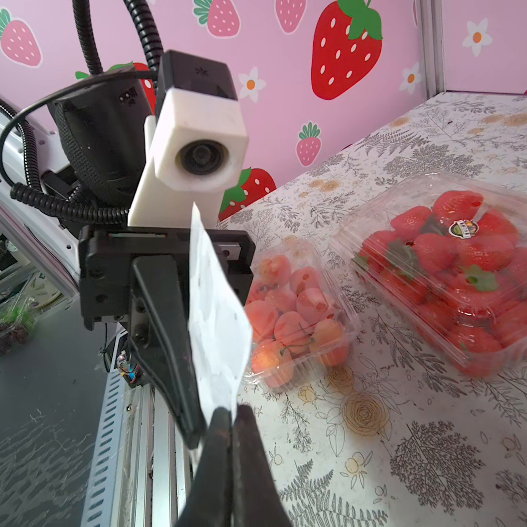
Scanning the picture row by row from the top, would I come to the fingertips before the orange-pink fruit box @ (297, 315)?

no

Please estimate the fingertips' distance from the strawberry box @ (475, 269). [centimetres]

around 27.8 cm

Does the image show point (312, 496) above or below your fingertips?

below

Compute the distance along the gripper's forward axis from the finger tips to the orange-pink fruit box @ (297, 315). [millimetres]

around 198 mm

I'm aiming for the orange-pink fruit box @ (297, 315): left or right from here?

right

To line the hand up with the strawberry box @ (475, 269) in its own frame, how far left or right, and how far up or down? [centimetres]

right: 21.7 cm / down: 3.8 cm

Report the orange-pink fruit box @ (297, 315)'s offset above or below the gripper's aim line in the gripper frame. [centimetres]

down: 10.6 cm

